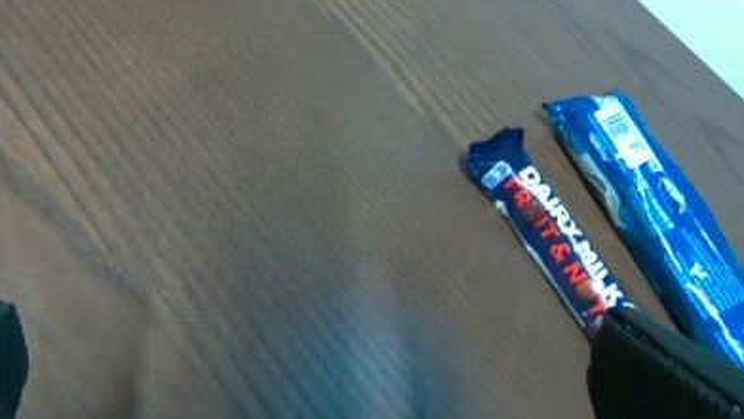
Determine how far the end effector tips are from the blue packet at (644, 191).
30.1cm

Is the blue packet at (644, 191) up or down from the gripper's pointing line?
down

